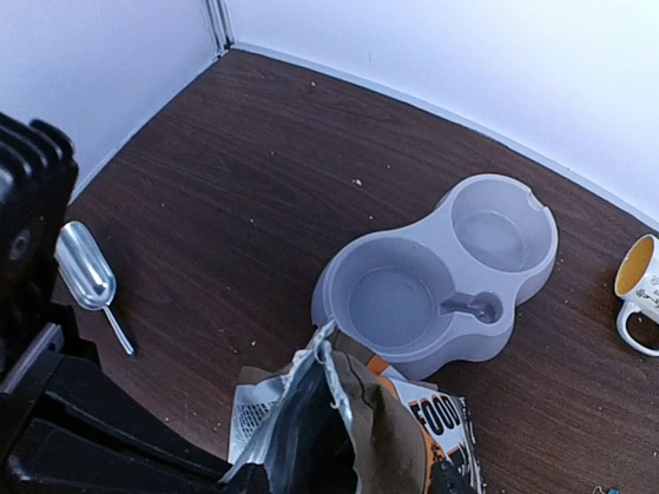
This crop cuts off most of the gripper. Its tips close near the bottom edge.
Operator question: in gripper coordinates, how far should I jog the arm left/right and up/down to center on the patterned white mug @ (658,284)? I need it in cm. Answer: It's 35.7 cm right and 7.3 cm down.
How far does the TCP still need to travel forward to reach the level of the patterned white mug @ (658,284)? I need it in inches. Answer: 10.0 in from the fingertips.
